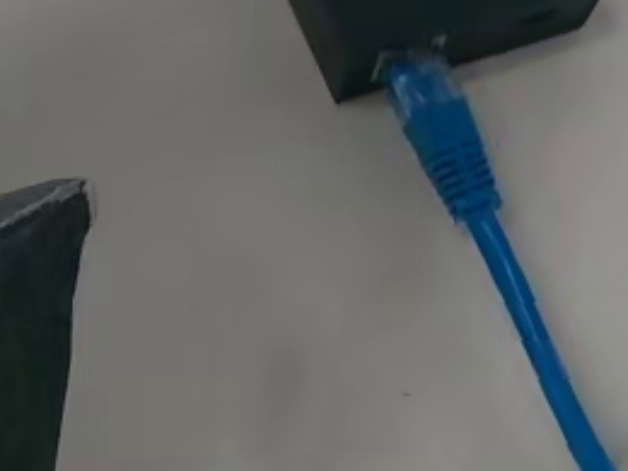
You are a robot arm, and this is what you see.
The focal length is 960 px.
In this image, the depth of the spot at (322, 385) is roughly 6.1 inches.
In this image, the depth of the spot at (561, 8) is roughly 7.1 inches.
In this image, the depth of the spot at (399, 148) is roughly 6.9 inches.
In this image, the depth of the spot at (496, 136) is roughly 7.0 inches.
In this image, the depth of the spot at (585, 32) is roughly 7.4 inches.
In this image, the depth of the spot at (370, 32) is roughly 6.6 inches.
